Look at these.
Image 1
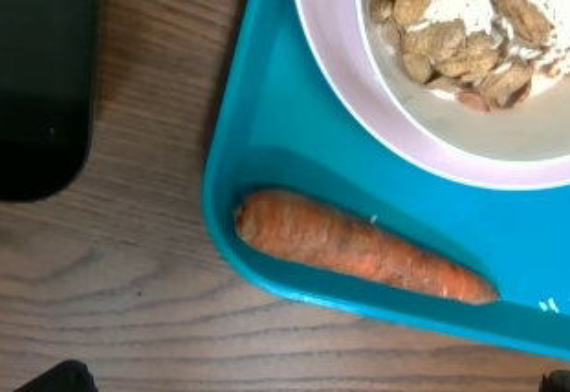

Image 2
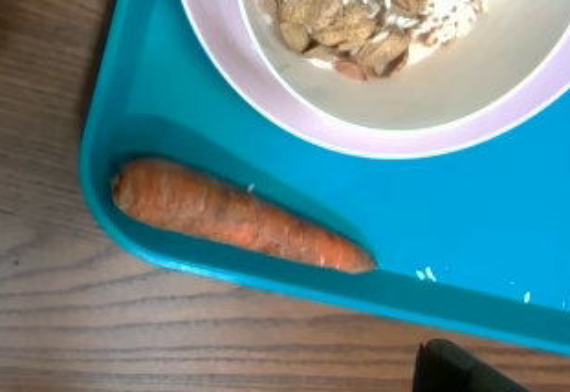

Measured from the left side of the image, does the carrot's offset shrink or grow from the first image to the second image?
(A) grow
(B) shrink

B

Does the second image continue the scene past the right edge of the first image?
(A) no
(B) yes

B

